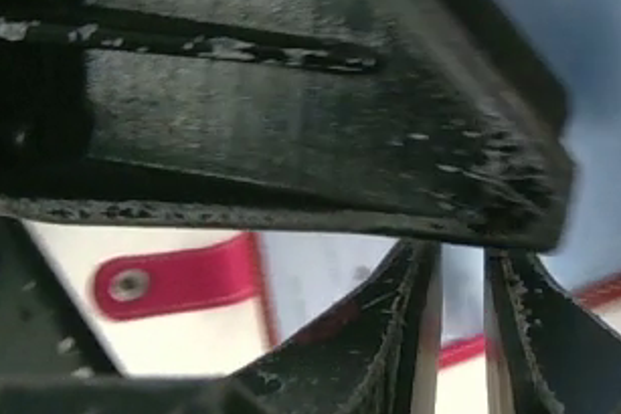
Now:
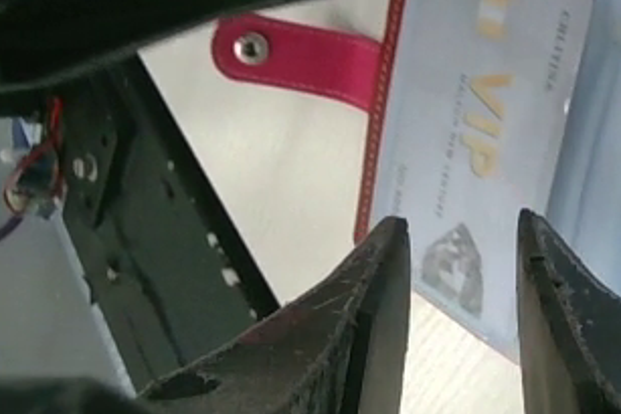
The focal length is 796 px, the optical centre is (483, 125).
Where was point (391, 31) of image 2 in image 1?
hidden
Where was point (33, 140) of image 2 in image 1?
out of view
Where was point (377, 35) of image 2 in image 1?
hidden
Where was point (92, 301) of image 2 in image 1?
out of view
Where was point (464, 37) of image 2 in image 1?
hidden
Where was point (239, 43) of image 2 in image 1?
moved
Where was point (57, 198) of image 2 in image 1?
out of view
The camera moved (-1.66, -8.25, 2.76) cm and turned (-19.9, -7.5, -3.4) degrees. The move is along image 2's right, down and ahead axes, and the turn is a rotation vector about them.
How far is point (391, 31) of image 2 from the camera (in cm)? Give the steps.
In image 1: hidden, so can't triangulate
Depth: about 22.7 cm
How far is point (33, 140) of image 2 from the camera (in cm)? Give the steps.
In image 1: out of view, so can't triangulate
Depth: about 47.6 cm
